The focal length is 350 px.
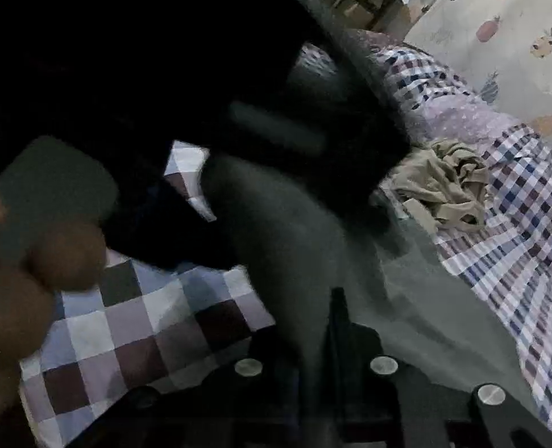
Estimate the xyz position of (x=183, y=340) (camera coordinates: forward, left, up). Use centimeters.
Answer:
(16.5, 4.7, -5.9)

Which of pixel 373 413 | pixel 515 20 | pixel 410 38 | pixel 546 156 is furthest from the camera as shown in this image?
pixel 410 38

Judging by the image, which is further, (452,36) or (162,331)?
(452,36)

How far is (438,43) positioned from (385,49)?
0.602 meters

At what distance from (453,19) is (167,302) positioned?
1.665 metres

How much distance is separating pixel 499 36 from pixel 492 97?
0.298m

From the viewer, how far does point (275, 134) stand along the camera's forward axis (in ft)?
0.265

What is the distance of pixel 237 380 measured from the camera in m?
0.079

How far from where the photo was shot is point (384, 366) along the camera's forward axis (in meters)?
0.080

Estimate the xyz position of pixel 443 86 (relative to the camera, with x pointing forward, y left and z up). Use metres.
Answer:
(0.928, -0.512, 0.426)

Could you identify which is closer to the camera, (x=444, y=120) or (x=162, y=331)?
(x=162, y=331)

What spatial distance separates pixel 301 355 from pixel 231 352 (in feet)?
0.270

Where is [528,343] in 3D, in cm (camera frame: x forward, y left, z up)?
(35.7, -33.1, -16.8)

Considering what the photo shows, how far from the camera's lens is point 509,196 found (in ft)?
2.463

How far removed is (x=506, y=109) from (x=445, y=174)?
974mm

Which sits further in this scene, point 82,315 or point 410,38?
point 410,38

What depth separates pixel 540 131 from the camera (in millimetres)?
1036

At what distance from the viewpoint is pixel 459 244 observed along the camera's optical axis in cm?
46.9

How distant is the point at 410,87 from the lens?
89.9 cm

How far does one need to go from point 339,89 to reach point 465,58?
1.557 metres

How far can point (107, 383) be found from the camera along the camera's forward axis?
0.146 metres

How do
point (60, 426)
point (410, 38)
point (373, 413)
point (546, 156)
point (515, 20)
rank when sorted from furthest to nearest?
point (410, 38) → point (515, 20) → point (546, 156) → point (60, 426) → point (373, 413)

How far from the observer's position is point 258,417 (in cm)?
7.0
